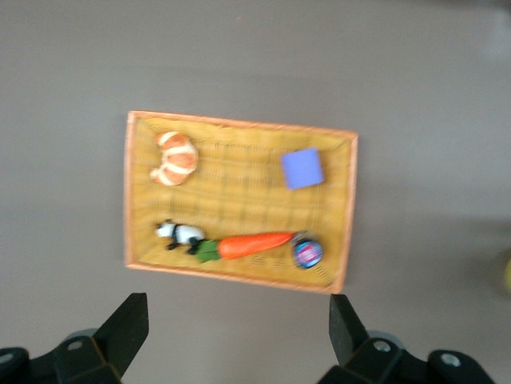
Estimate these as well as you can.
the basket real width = 0.280 meters
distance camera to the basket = 0.599 meters
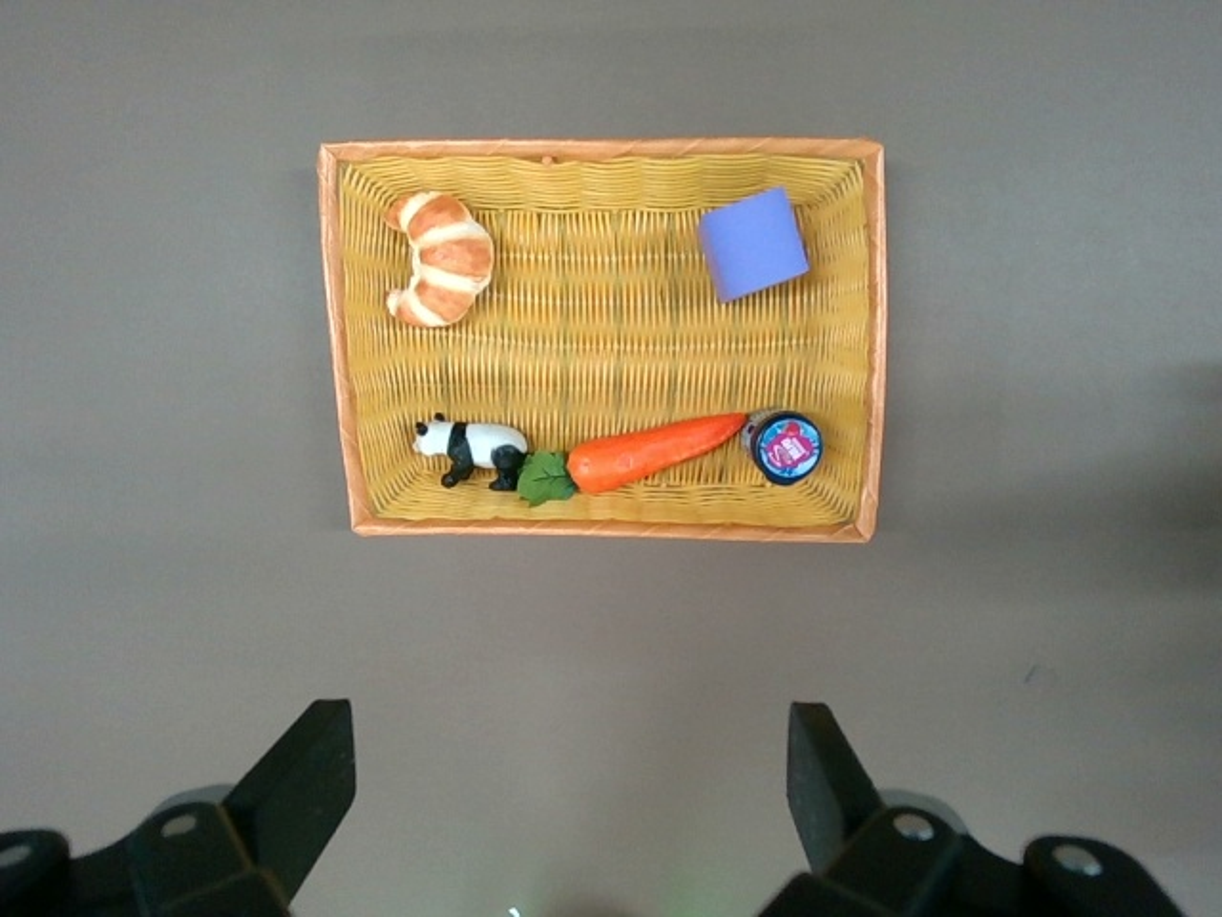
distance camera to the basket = 0.587 meters
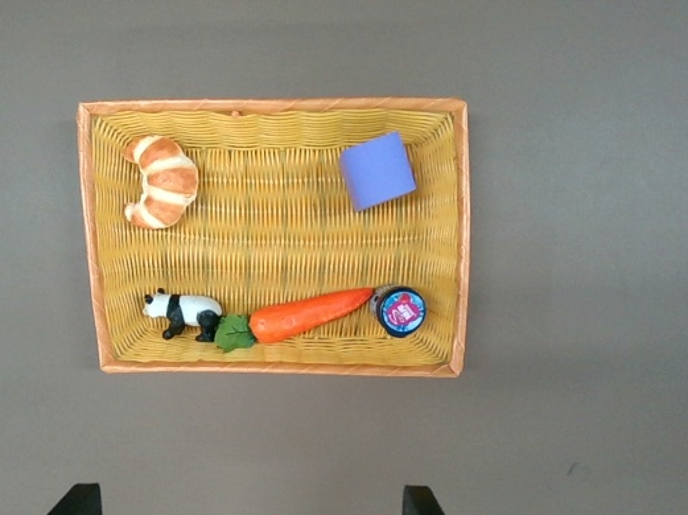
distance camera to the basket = 0.587 meters
